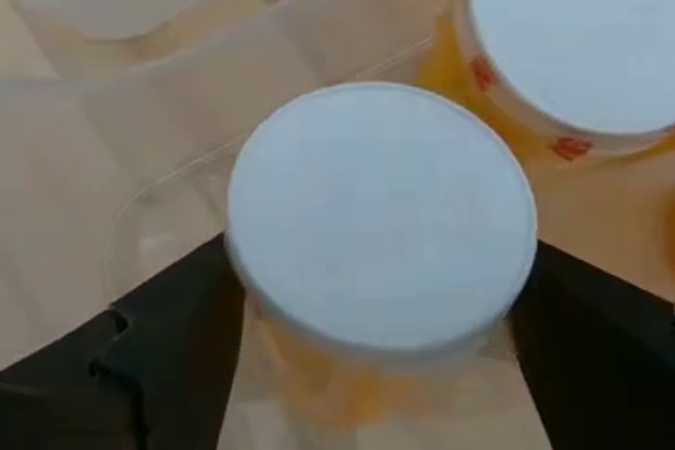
Question: How much up-down offset separates the small bottle at (583, 55) from the TCP's approach line in the tool frame, in centimetres?
Answer: Offset is 3.6 cm up.

Question: How much up-down offset separates the white cap at (383, 213) from the TCP's approach line in the tool frame, in centimetres?
Answer: Offset is 1.9 cm up.

Question: What's the sideways correction so the jaws line up with the small bottle at (583, 55), in centimetres?
Answer: 3.0 cm to the right, approximately.

